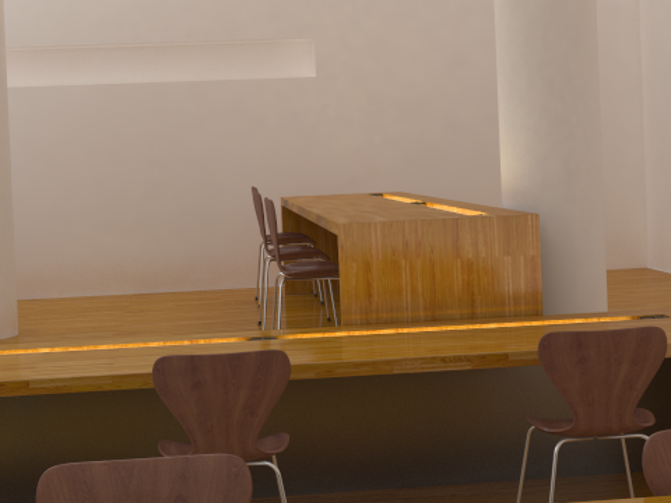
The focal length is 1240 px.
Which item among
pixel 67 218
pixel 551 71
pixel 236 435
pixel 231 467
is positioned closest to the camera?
pixel 231 467

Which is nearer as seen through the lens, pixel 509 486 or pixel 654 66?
pixel 509 486

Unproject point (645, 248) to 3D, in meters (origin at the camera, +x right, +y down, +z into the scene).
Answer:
(2.11, -0.03, 8.51)

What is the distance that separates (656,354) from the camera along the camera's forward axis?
3.69 m

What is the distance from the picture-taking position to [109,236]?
8108mm

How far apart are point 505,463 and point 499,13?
1.87 metres

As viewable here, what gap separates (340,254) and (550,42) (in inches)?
51.6

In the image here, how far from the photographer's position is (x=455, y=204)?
18.8 feet

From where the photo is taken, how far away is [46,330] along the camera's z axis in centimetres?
653

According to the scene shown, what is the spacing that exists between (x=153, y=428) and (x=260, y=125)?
155 inches

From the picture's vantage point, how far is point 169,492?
7.56 feet

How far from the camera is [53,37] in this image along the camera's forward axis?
7.97 metres

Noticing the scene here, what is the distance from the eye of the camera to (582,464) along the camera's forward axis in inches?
185

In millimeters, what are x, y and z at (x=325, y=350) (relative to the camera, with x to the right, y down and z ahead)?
(-35, 318, 4057)

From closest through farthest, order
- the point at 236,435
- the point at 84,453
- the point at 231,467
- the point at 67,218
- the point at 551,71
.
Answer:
the point at 231,467 → the point at 236,435 → the point at 84,453 → the point at 551,71 → the point at 67,218

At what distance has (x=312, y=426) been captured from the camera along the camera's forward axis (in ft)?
15.0

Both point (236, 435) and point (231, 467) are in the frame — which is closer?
point (231, 467)

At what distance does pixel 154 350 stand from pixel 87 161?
409 centimetres

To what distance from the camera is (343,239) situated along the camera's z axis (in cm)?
459

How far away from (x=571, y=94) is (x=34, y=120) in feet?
13.6

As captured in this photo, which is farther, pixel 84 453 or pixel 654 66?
pixel 654 66

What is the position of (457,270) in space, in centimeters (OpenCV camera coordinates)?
(46, 7, 465)

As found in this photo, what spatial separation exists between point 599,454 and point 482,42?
418 cm
